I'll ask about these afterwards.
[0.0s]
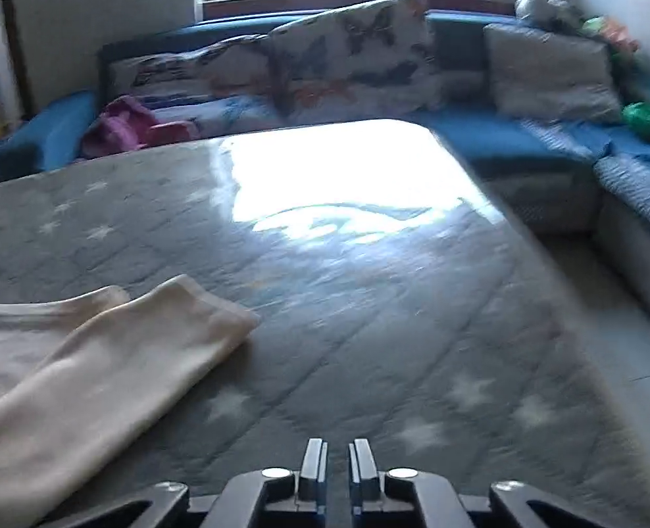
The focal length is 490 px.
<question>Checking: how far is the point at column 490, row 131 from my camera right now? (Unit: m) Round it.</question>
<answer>about 1.6 metres</answer>
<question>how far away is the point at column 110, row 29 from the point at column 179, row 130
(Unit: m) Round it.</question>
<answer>about 0.8 metres</answer>
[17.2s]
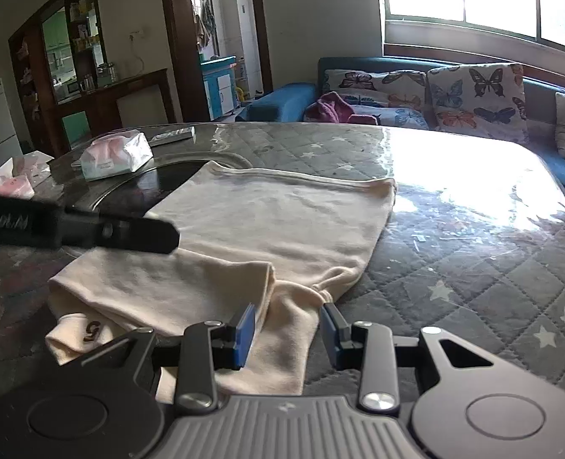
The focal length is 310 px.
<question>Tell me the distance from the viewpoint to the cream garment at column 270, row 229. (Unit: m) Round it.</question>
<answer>about 0.3 metres</answer>
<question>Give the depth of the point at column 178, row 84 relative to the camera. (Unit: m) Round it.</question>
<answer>about 2.3 metres</answer>
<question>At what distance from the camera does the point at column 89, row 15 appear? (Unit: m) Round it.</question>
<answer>about 2.3 metres</answer>
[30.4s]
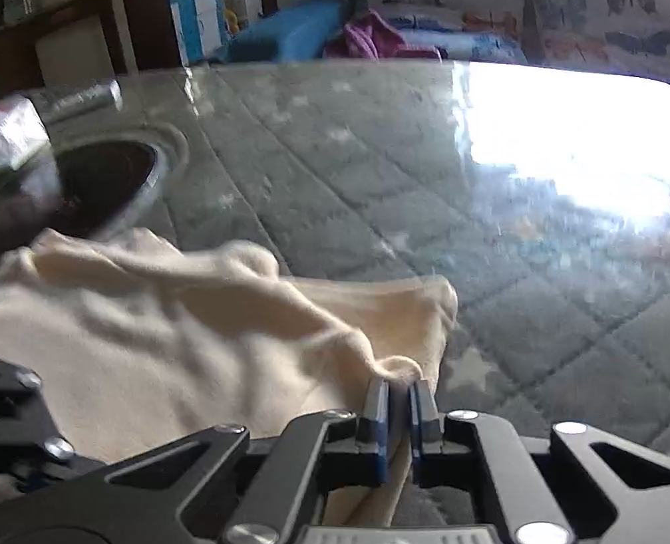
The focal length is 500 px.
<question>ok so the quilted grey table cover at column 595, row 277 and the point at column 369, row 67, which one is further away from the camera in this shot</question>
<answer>the point at column 369, row 67</answer>
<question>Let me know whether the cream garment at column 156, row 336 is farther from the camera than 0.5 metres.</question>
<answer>no</answer>
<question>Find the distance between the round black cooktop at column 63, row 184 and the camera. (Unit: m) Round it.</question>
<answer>about 0.4 metres</answer>
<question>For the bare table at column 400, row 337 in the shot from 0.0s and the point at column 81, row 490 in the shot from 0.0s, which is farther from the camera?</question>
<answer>the bare table at column 400, row 337 in the shot from 0.0s</answer>
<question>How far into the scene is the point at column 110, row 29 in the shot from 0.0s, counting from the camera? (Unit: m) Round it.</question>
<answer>about 1.7 metres</answer>
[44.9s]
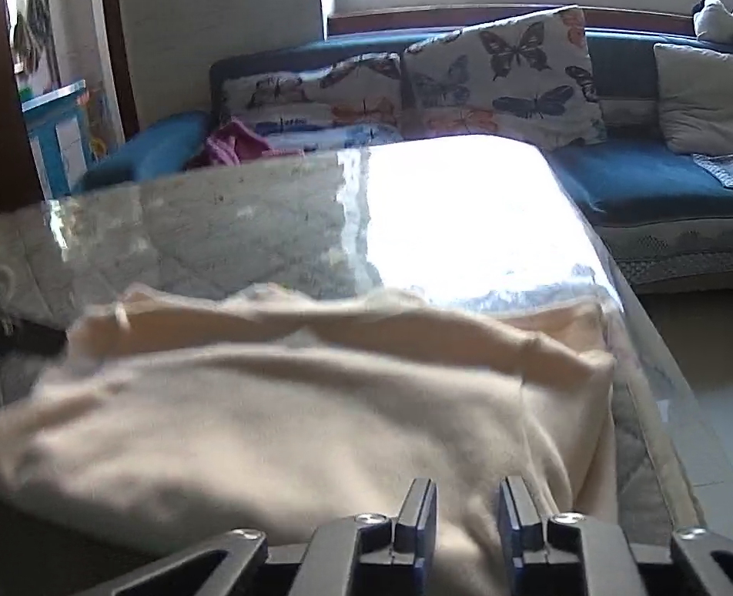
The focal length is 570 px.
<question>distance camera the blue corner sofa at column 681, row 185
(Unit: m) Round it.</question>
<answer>about 1.4 metres</answer>
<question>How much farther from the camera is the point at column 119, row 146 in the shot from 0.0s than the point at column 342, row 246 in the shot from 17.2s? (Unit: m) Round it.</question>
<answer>1.1 metres</answer>
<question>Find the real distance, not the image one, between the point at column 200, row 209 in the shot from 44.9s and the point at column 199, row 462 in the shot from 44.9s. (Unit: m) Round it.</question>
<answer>about 0.4 metres</answer>
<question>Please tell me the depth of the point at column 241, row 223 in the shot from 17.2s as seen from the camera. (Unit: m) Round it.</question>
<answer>about 0.3 metres</answer>
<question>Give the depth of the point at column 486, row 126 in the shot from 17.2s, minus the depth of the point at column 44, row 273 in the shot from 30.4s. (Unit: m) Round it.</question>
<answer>1.2 metres</answer>
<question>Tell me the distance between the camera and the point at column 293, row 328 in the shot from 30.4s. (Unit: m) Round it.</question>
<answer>about 0.2 metres</answer>
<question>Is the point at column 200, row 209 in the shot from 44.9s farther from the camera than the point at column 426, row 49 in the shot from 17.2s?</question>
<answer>no</answer>
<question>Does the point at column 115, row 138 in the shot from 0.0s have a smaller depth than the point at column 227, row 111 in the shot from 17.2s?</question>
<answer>yes</answer>
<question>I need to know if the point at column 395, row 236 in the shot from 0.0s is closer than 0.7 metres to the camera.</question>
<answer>yes</answer>
